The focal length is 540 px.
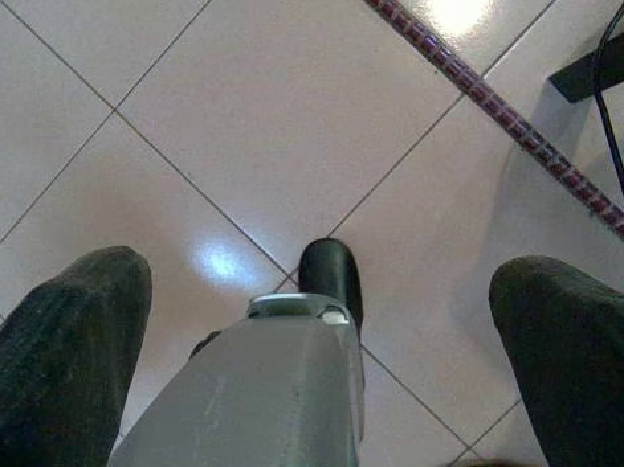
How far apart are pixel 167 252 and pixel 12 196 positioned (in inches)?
8.23

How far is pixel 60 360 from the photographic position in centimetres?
6.3

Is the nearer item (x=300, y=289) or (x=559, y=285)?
(x=559, y=285)

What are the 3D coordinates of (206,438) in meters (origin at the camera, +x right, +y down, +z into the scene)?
(-0.029, 0.057, 0.145)

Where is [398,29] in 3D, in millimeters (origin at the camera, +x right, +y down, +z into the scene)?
(94, -223, 599)

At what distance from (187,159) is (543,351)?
58.1 cm

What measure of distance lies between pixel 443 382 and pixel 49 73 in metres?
0.593

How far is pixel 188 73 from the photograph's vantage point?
620 millimetres

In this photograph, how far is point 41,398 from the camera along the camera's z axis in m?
0.058

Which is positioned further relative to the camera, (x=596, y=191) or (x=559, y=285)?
(x=596, y=191)

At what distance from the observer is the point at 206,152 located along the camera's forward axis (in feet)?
2.051

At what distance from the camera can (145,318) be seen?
99 millimetres

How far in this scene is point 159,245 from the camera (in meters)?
0.637

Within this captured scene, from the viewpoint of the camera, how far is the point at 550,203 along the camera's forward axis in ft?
1.982

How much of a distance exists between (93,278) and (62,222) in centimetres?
62.9

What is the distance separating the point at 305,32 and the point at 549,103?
276mm

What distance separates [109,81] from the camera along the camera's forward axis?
62.9 cm

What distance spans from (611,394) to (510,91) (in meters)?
0.581

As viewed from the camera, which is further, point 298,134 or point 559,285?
point 298,134

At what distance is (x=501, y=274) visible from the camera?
0.337 ft

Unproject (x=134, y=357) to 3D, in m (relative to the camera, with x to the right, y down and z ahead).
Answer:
(-0.032, 0.022, 0.093)
